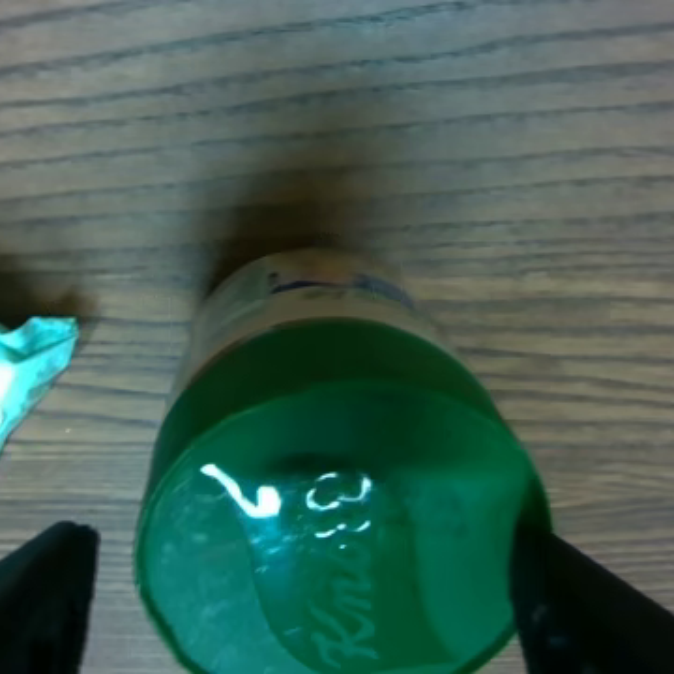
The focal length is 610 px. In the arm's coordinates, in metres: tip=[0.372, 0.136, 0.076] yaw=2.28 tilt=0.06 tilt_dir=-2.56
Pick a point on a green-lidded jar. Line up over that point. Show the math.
Green-lidded jar: at (345, 489)
Spot straight below the gripper: (304, 557)
Gap right in the image ≈ 0.006 m
Gap up in the image ≈ 0.015 m
Image right, in the arm's axes = (cos(yaw), sin(yaw)) = (cos(2.28), sin(2.28)) = (-0.651, 0.759)
Image up, in the arm's axes = (-sin(yaw), cos(yaw)) = (-0.759, -0.651)
Move = gap right · image right + gap up · image up = 0.006 · (-0.651, 0.759) + 0.015 · (-0.759, -0.651) = (-0.015, -0.005) m
Target = tip + move = (0.372, 0.136) + (-0.015, -0.005) = (0.357, 0.131) m
Distance to move = √((-0.015)² + (-0.005)²) = 0.016 m
Lined up to begin with (within 0.02 m)? 0.016 < 0.02, so yes
